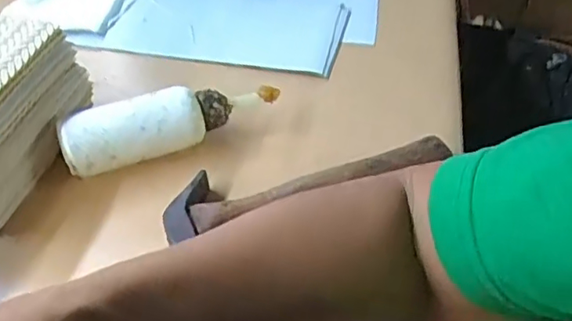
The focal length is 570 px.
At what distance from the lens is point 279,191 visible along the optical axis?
37.7cm

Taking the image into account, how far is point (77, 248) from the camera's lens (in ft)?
1.225

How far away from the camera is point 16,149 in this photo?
0.374 meters

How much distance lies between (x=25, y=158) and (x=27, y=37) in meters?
0.081

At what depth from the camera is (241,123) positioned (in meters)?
0.437

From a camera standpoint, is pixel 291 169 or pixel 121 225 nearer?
pixel 121 225

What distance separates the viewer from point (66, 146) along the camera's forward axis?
37.6 cm

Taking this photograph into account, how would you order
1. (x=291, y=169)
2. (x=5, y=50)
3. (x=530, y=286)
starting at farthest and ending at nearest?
(x=291, y=169) > (x=5, y=50) > (x=530, y=286)

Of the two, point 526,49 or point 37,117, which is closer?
point 37,117

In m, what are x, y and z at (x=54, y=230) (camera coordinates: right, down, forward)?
(-0.153, 0.046, 0.375)

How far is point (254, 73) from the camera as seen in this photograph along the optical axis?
0.497m

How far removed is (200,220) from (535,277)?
0.198m

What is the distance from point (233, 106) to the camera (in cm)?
42.3

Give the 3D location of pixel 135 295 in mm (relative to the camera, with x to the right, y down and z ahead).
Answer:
(-52, 47, 197)

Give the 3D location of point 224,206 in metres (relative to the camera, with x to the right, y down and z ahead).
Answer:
(-0.039, 0.029, 0.365)

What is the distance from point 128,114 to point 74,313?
0.753ft

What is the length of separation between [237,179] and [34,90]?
0.150 metres

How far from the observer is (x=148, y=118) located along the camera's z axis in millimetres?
392

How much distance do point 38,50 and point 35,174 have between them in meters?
0.085

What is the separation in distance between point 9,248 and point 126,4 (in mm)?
259

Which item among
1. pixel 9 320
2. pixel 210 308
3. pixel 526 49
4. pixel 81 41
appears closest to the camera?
pixel 9 320

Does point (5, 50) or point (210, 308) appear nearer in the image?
point (210, 308)

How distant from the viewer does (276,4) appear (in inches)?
22.81
